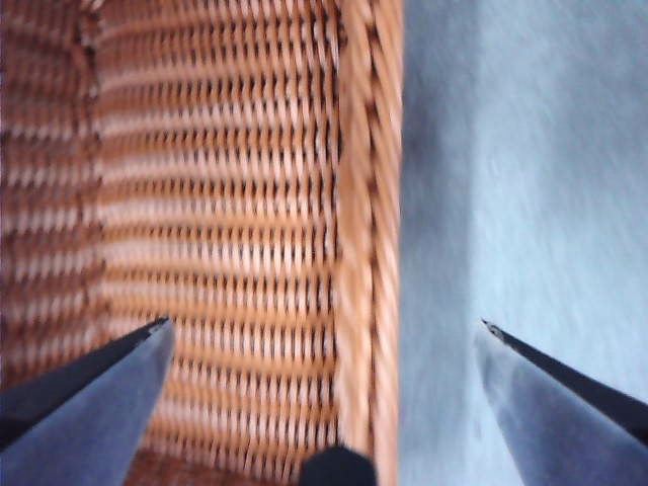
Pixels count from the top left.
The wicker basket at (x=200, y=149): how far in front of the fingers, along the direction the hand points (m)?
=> ~0.094 m.
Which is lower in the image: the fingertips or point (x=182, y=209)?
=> The fingertips.
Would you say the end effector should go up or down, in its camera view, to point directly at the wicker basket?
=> Up.
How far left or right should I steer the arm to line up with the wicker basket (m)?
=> Left by 0.059 m.
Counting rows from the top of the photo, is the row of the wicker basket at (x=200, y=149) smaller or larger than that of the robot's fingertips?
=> Smaller.
